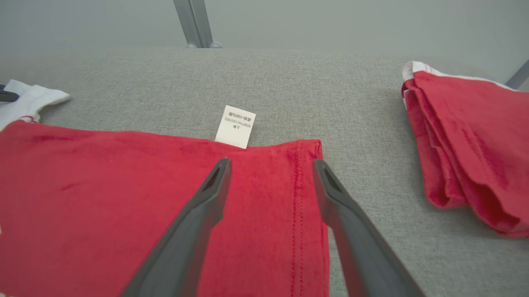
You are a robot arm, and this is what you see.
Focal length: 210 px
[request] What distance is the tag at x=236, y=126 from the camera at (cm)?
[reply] Estimated at 16.5 cm.
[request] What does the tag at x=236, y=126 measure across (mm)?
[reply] Something like 26 mm.
